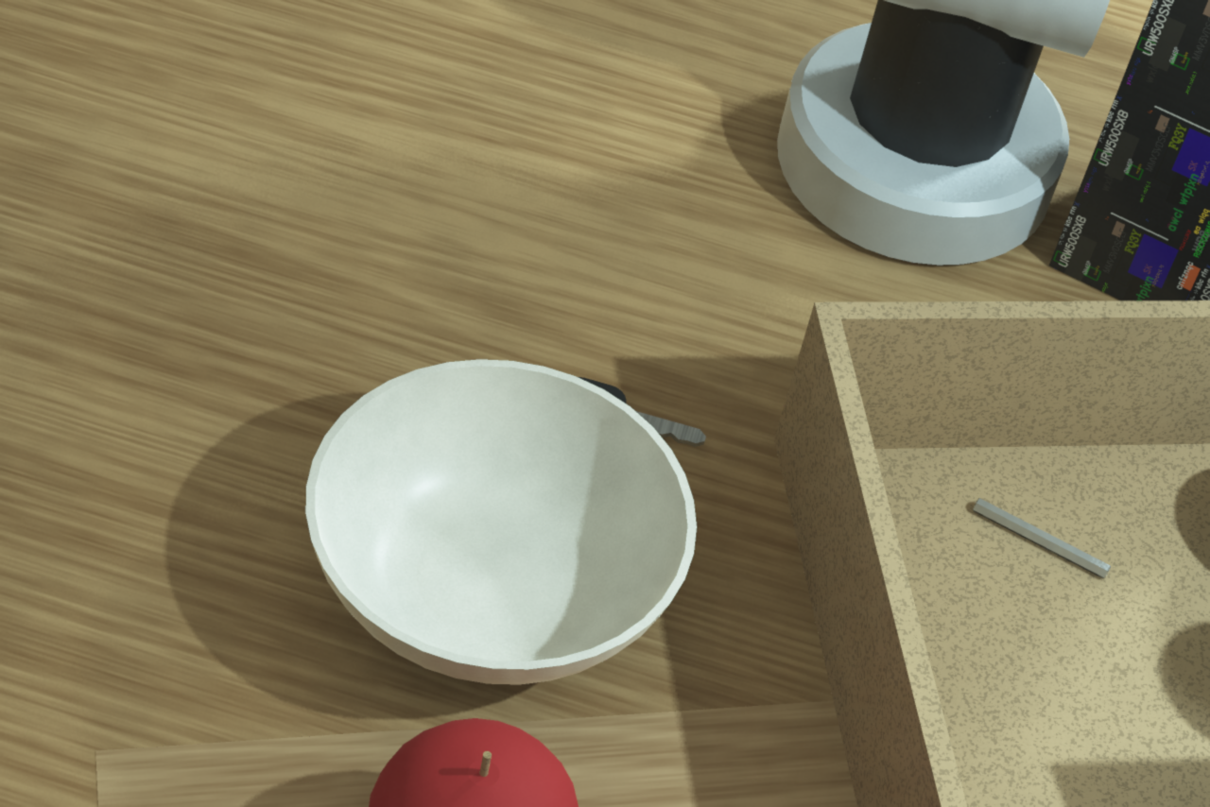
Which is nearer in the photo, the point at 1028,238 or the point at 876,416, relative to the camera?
the point at 876,416

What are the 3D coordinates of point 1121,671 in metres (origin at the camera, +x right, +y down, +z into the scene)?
(0.181, 0.094, 0.878)

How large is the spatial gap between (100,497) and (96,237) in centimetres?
12.6

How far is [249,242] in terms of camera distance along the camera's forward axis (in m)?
0.958

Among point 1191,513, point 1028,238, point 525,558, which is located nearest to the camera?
point 525,558

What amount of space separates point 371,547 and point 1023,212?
0.306 m

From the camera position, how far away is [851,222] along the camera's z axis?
0.992m

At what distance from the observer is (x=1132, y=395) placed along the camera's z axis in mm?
925

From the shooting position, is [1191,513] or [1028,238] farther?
[1028,238]

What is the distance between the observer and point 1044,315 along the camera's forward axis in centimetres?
88.5

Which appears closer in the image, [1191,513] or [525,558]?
[525,558]

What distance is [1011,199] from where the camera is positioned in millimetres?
983

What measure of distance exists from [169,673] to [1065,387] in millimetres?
339

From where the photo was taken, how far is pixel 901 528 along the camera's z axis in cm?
90.6

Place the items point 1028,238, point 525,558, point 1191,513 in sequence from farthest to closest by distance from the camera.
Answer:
point 1028,238, point 1191,513, point 525,558

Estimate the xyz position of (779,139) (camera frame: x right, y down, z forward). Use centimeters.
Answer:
(7.2, -10.8, 102.6)

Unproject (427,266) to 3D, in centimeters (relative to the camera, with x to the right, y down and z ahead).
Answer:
(-6.8, -5.3, 96.3)

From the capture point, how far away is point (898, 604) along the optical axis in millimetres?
792

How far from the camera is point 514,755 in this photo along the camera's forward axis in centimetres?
75.3

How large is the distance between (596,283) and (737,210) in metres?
0.075

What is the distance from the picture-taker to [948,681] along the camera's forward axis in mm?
864

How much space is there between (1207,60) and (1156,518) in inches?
6.66

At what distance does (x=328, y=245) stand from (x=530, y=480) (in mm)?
141
